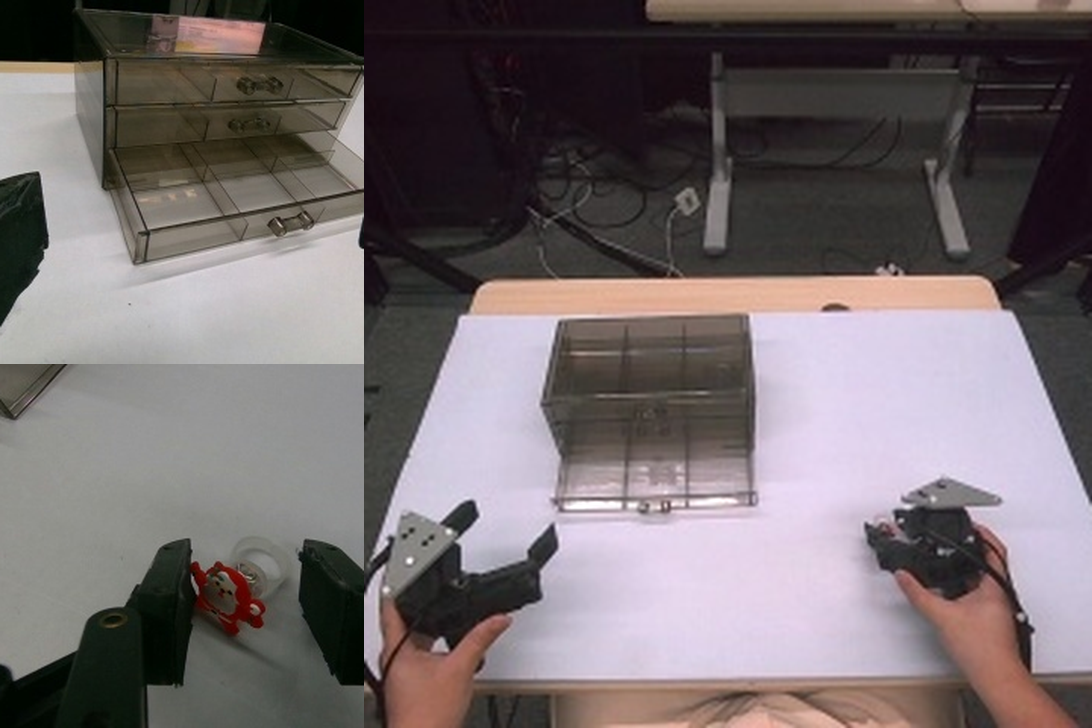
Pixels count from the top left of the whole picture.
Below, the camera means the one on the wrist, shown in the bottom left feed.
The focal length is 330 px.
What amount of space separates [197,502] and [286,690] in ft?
0.246

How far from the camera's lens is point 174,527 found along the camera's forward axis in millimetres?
128

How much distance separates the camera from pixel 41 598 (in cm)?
12.1

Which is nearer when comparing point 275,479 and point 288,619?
point 288,619

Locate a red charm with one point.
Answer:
(226, 598)

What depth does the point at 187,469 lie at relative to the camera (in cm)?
14.1

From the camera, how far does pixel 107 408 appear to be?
168mm

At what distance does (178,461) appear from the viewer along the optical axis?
0.472ft

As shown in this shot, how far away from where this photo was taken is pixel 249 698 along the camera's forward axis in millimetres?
95

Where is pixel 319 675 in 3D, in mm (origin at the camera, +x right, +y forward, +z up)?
(41, 94, -39)

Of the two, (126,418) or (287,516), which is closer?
(287,516)

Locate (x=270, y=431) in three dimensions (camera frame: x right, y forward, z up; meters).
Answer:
(0.040, 0.145, 0.052)

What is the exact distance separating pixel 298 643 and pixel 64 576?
8.4 centimetres

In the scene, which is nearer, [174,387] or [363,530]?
[363,530]

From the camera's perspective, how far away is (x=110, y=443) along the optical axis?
0.155 meters

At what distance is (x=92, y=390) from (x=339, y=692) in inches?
6.94

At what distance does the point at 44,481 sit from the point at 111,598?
0.065 m

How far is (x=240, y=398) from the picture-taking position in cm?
15.9
